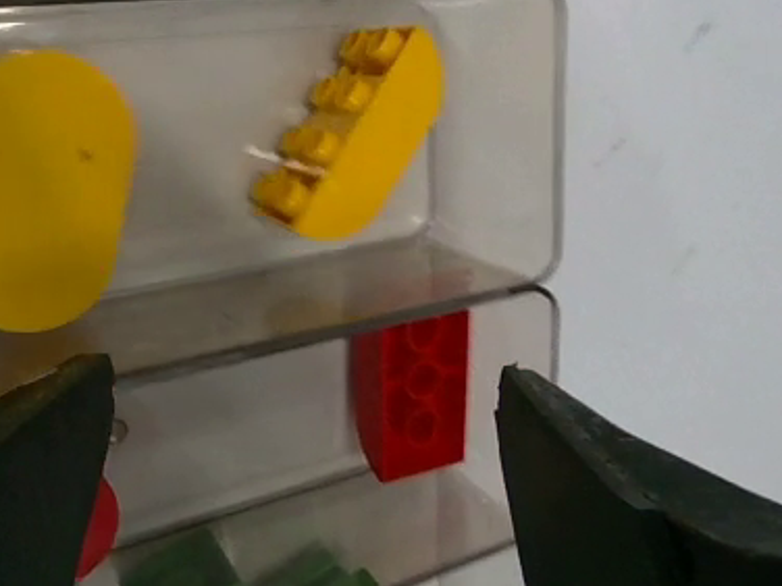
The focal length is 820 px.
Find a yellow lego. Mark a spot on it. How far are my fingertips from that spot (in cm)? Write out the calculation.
Where the fingertips would meet: at (299, 381), depth ≈ 14.9 cm
Yellow lego: at (367, 125), depth ≈ 21.5 cm
Forward = object depth − fingertip depth = 21.5 − 14.9 = 6.6 cm
Right of the fingertips ≈ 1.5 cm
Down from the fingertips ≈ -6.0 cm
Distance = √(forward² + right² + down²) = √(6.6² + 1.5² + (-6.0)²) = 9.0 cm
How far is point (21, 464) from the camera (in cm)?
10.8
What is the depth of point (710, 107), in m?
0.315
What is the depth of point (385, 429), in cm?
25.4
